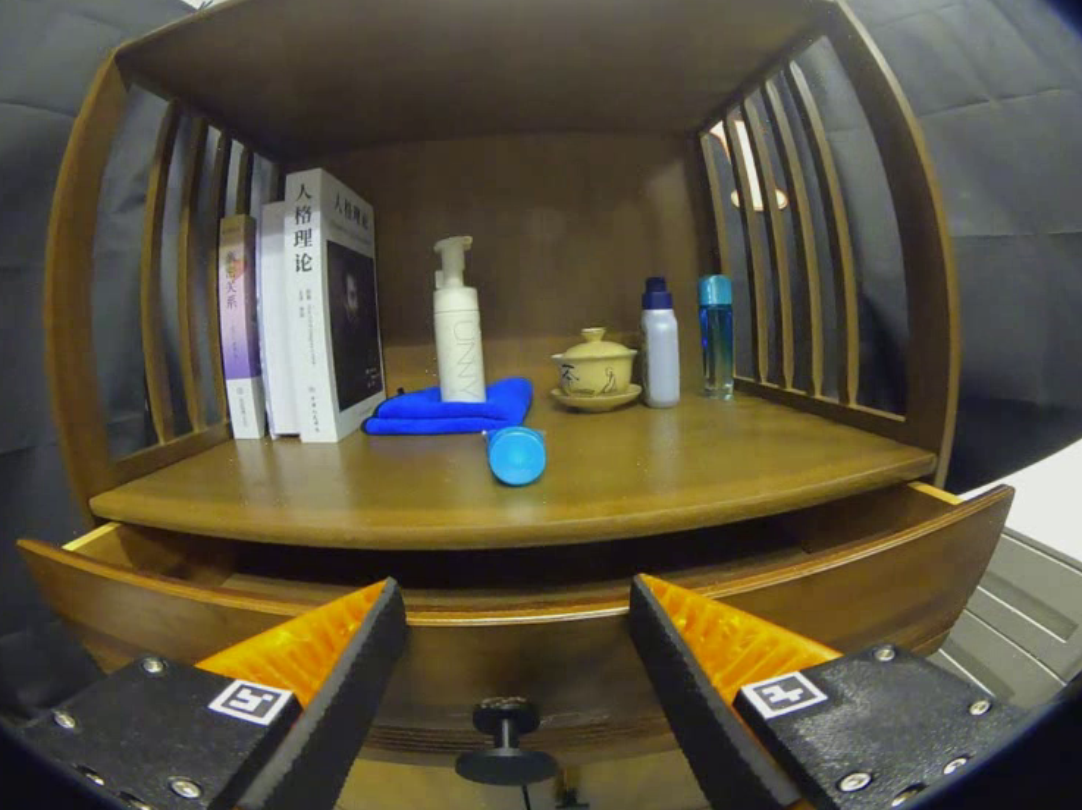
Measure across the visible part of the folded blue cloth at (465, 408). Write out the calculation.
Physical span ≈ 14.8 cm
Edge pixels: (366, 420), (531, 401)
Span in the image = √((531 − 366)² + (420 − 401)²) = 166 px
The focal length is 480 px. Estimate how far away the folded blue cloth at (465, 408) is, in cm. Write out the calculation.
Depth = focal length × physical span / span in the image = 480 × 14.8 / 166 = 42.8 cm
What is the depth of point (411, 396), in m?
0.453
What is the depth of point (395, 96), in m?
0.378
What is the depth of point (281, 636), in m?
0.095
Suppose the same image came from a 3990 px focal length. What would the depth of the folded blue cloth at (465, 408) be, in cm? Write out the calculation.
Depth = focal length × physical span / span in the image = 3990 × 14.8 / 166 = 355.7 cm
